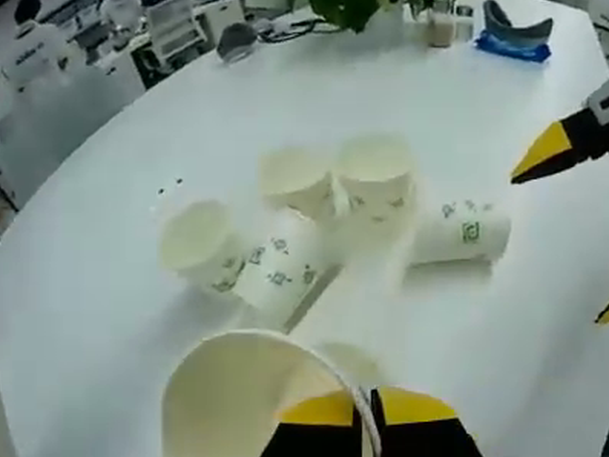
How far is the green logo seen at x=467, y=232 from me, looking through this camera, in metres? 0.240
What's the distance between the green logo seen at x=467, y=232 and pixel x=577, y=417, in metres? 0.191
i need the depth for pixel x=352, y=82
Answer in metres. 0.566
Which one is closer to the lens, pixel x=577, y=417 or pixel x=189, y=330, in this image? pixel x=577, y=417
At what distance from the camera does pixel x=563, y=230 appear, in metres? 0.264
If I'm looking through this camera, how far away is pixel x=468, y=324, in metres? 0.240
